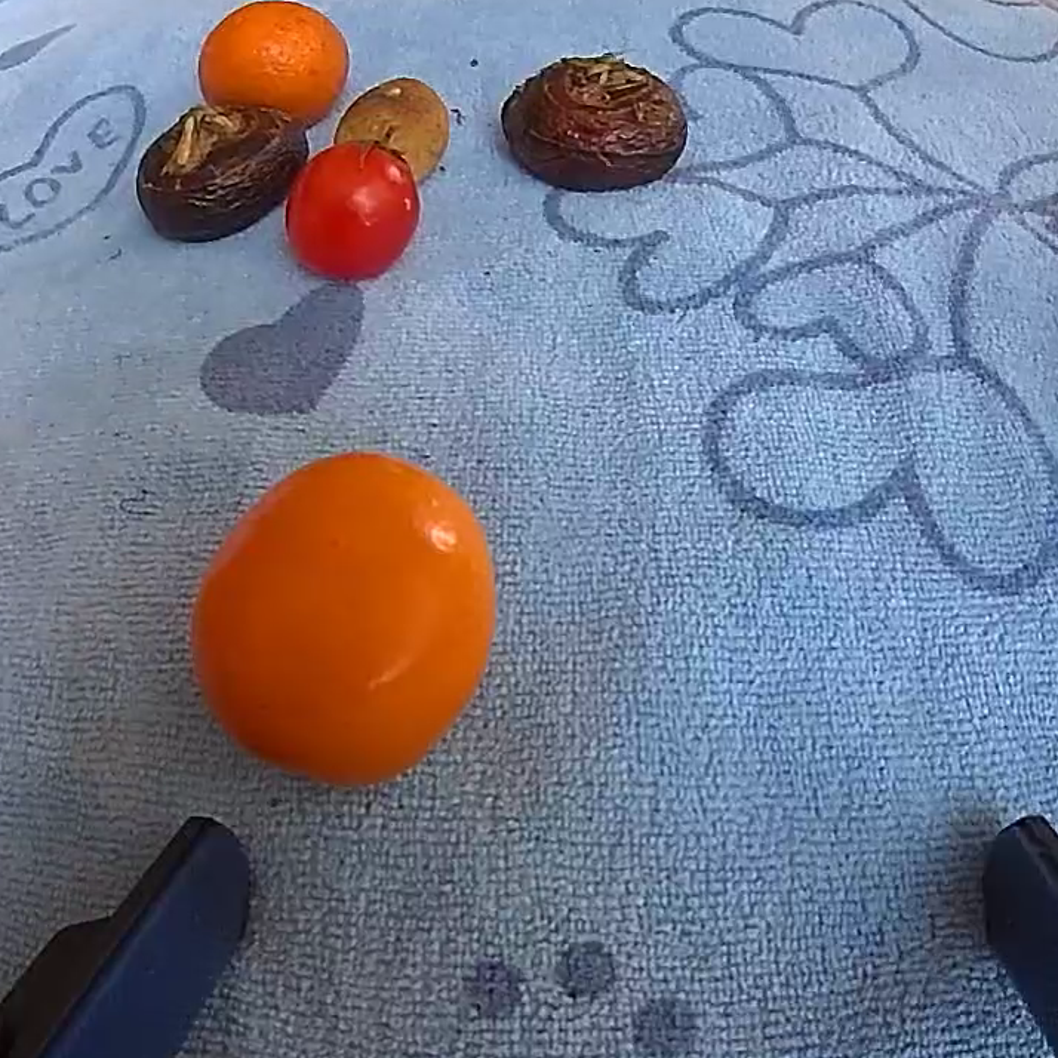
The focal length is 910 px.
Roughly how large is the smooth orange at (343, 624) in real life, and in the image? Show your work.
Physical size ≈ 3.9 cm
Edge pixels: (274, 762), (421, 470)
Apparent size = √((421 - 274)² + (762 - 470)²) = 327 px
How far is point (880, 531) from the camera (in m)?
0.137
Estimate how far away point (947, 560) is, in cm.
13.3
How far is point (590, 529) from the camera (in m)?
0.137
